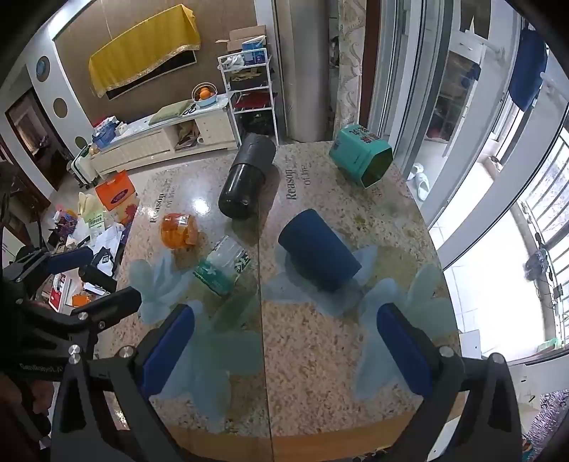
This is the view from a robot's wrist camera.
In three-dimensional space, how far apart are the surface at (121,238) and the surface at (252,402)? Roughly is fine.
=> Approximately 86 cm
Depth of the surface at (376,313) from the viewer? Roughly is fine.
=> Approximately 30 cm
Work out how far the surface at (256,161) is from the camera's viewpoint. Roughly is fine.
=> Approximately 39 cm
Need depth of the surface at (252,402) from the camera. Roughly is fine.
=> Approximately 25 cm
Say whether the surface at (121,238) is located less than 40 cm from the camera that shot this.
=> No
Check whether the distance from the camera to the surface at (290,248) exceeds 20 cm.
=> Yes
